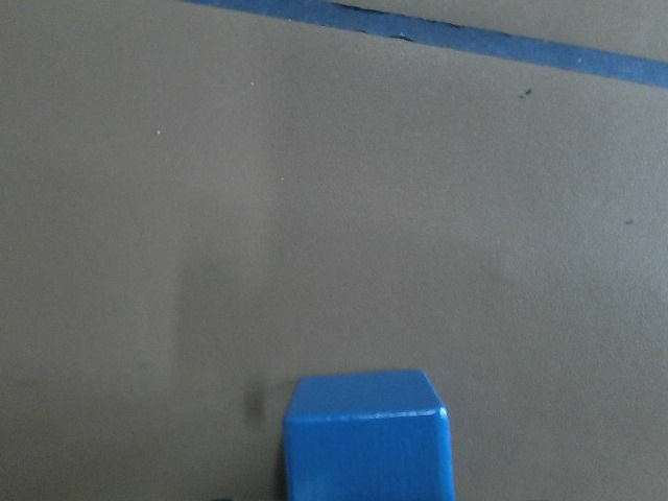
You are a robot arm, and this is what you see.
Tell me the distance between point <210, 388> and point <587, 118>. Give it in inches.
Approx. 7.1 inches
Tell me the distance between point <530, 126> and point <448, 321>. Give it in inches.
Approx. 3.2 inches
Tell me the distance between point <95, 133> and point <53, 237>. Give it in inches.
Approx. 1.8 inches
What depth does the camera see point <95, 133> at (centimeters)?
Approx. 19.1 centimeters
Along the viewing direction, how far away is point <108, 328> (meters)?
Approx. 0.191 meters
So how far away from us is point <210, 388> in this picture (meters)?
Approx. 0.190 meters
